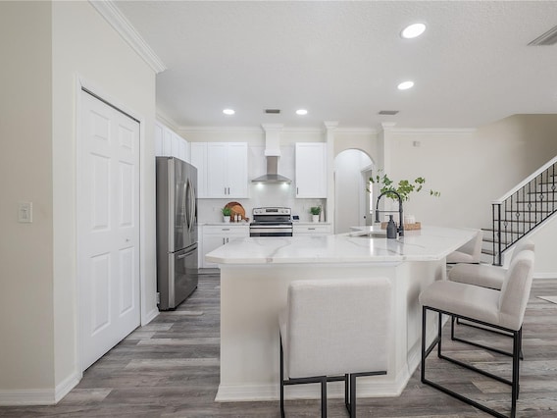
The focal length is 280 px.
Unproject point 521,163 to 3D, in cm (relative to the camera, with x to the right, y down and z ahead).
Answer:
(496, -93, 557)

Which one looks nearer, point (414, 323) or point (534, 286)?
point (414, 323)

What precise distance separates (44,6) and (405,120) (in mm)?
4946

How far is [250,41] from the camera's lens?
8.56ft

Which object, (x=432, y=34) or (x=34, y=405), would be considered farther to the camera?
(x=432, y=34)

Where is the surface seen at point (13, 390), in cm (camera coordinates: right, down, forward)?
(-159, 109, 178)

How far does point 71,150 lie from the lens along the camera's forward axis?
1.92 meters

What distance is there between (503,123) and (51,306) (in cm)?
742

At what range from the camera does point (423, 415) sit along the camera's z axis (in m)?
1.55

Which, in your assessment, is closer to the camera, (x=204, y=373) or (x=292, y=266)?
(x=292, y=266)

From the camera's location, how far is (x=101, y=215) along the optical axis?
7.38 ft

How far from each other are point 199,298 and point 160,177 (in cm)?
161

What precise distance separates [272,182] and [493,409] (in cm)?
444

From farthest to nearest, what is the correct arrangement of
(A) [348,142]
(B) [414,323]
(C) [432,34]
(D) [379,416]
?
(A) [348,142] → (C) [432,34] → (B) [414,323] → (D) [379,416]

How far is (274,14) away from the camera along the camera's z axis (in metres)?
2.24

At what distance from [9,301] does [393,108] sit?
482cm

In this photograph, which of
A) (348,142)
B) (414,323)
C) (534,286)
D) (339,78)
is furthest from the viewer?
(348,142)

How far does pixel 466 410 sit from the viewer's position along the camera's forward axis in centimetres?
157

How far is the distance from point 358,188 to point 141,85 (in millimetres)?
5993

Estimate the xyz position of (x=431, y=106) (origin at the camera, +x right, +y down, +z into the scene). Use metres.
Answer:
(2.39, -1.59, 4.29)

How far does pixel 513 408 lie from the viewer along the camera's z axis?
1471mm

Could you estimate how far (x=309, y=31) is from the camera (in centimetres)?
245

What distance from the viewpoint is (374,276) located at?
1709 millimetres
